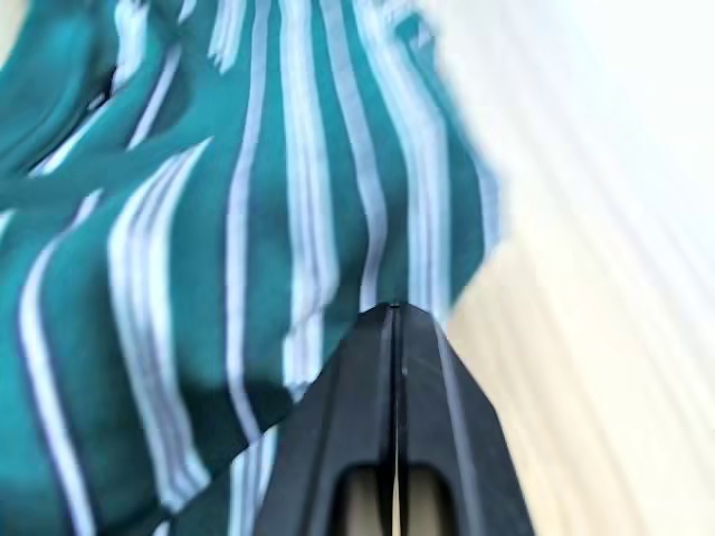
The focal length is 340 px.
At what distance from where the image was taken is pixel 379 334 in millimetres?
71

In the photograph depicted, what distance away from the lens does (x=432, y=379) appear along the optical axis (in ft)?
0.20

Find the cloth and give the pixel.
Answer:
(222, 223)

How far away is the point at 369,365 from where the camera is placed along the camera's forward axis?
65 millimetres

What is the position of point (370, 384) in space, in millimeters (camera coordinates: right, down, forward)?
(1, 18, 62)

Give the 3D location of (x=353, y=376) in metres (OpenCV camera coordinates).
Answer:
(-0.002, 0.017, 0.063)

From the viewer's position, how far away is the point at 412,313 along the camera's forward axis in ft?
0.24

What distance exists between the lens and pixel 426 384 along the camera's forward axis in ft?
0.20

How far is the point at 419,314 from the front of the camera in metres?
0.07

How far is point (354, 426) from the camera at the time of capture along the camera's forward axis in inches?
2.25

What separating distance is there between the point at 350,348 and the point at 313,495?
26 millimetres

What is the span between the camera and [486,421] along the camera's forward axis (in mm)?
58
